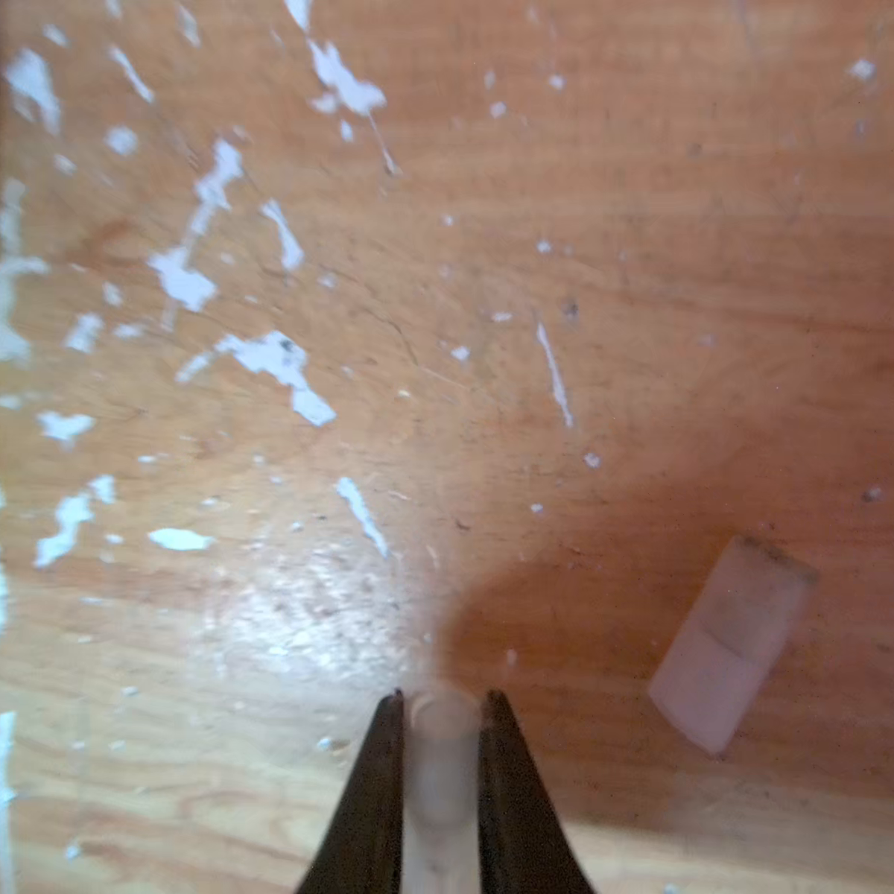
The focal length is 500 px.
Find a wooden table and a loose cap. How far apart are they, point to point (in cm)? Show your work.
Wooden table: pixel (673, 232), depth ≈ 10.0 cm
Loose cap: pixel (728, 643), depth ≈ 10.1 cm
Difference in the image plane ≈ 7.8 cm
Depth difference = 10.1 − 10.0 = 0.1 cm
Total distance = √(difference in the image plane² + depth difference²) = √(7.8² + 0.1²) = 7.8 cm
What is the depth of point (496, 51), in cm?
10.4
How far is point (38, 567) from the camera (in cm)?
12.9
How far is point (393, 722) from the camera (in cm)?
8.6
